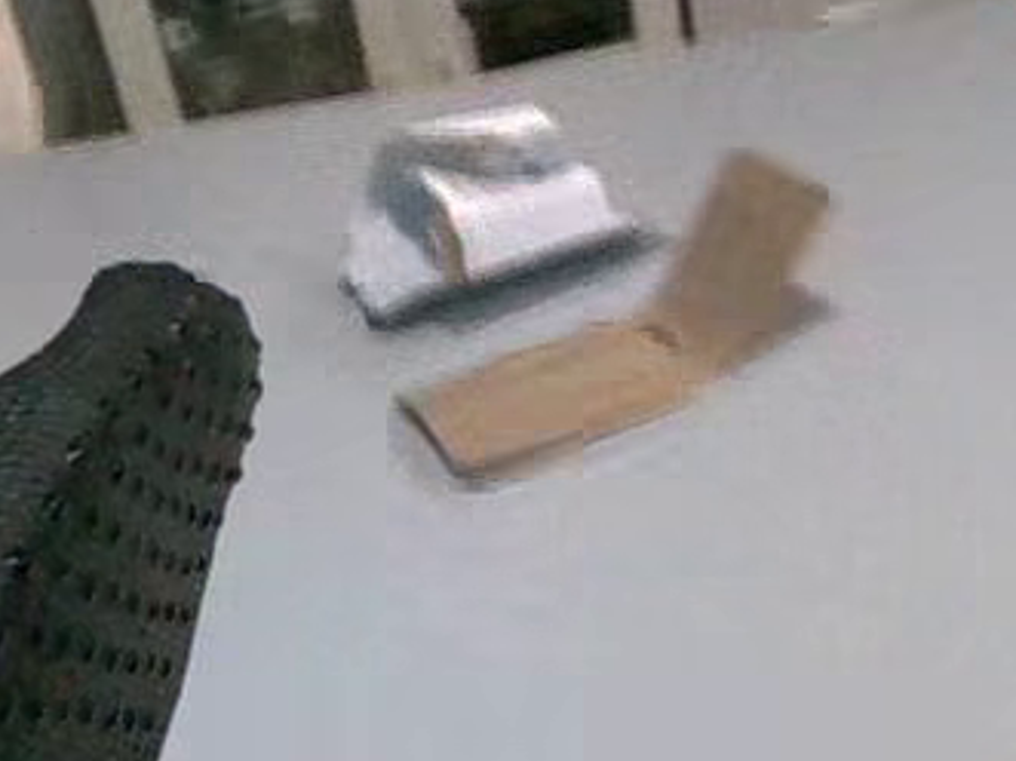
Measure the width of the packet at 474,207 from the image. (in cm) 6.5
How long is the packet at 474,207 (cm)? 9.4
